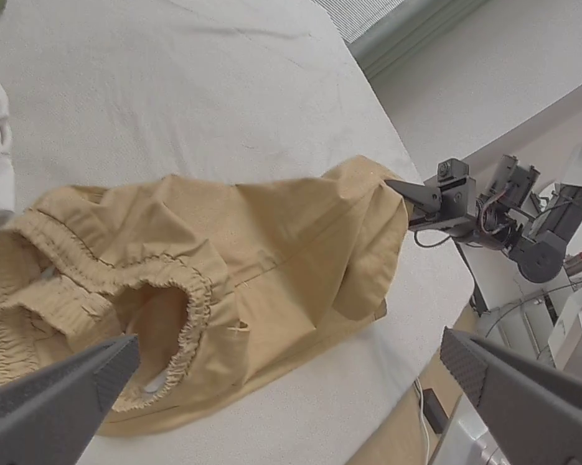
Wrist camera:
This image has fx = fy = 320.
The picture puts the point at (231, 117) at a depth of 46 centimeters.
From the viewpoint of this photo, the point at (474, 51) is 161 centimeters away.
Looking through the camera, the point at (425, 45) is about 174 centimeters away.
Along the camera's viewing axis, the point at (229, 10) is 60 centimeters out.
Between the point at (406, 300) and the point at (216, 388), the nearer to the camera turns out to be the point at (216, 388).
